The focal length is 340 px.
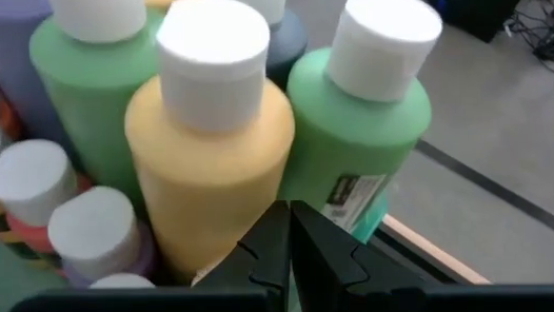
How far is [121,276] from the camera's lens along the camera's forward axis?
0.352 feet

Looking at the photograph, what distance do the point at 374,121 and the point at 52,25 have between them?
10.6 centimetres

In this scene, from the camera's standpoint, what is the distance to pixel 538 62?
7.075ft

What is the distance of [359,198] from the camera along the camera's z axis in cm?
12.2

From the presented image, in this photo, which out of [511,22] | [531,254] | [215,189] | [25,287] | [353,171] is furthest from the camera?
[511,22]

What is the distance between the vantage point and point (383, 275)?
6.2 cm

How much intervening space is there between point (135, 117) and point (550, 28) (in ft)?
9.459

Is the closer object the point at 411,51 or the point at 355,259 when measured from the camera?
the point at 355,259

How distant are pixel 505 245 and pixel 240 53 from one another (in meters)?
1.516

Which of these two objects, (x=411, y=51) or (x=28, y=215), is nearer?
(x=411, y=51)

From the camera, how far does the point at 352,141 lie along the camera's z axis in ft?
0.336

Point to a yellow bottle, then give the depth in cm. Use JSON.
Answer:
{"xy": [210, 152], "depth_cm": 8.7}

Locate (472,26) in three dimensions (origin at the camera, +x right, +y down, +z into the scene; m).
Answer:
(1.226, -0.811, 2.194)

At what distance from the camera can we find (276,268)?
0.064 m

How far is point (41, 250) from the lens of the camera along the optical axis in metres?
0.134

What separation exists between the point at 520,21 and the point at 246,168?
114.51 inches

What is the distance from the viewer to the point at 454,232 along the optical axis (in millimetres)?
1283

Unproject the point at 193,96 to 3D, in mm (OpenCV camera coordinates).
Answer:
(-19, -14, 77)
